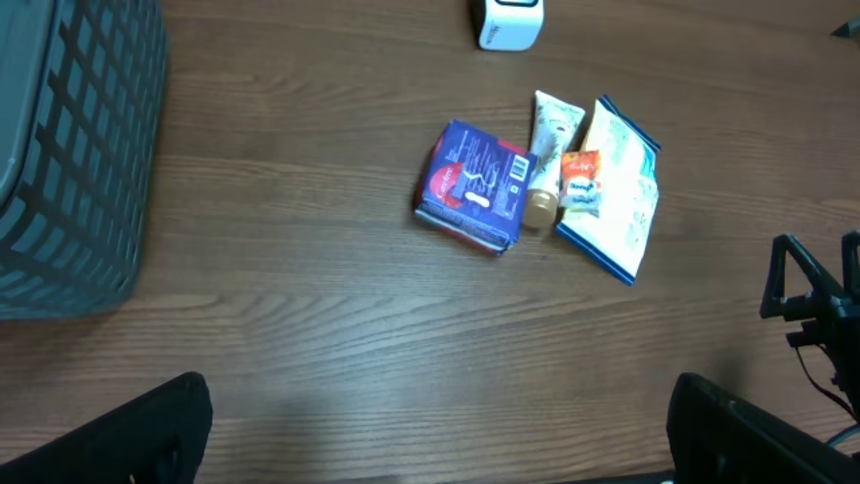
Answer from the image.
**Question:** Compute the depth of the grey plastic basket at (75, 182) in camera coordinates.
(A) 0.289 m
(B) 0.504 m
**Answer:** (A) 0.289 m

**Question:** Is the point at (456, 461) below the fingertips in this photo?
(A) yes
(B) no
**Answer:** (A) yes

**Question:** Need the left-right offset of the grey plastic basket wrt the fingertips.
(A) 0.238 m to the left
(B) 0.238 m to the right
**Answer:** (A) 0.238 m to the left

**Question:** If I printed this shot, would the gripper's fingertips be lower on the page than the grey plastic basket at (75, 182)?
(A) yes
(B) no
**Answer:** (A) yes

